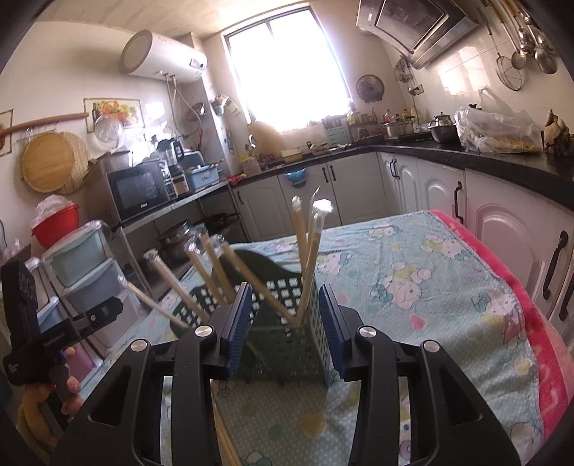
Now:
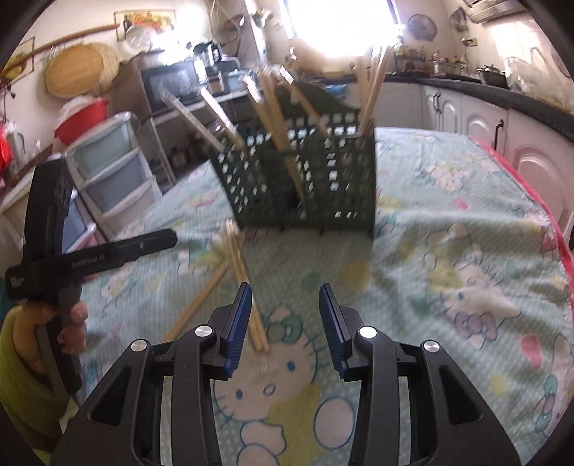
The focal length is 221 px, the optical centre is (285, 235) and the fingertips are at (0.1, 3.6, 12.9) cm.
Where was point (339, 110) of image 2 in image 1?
[282, 276]
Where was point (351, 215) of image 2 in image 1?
[304, 373]
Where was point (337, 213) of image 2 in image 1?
[293, 372]
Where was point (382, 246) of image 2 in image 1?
[335, 395]
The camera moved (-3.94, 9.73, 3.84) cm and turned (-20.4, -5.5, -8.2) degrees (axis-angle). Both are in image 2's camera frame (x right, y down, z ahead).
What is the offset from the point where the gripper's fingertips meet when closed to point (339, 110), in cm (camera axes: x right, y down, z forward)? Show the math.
In image 1: (282, 276)
Lens distortion: too large to triangulate
Estimated depth: about 21.2 cm
Right of the camera: about 6.1 cm
Down from the camera: about -14.0 cm
Offset = (right, down, depth) - fingertips = (6.1, -14.0, 21.2) - (0.1, 3.6, 12.9) = (6.0, -17.6, 8.3) cm
Between the fingers? no
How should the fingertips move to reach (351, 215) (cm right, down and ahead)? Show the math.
In image 1: (304, 373)
Lens distortion: too large to triangulate
Estimated depth: about 21.8 cm
Right of the camera: about 6.8 cm
Down from the camera: about -2.1 cm
Offset = (right, down, depth) - fingertips = (6.8, -2.1, 21.8) - (0.1, 3.6, 12.9) = (6.7, -5.7, 8.9) cm
Between the fingers? no
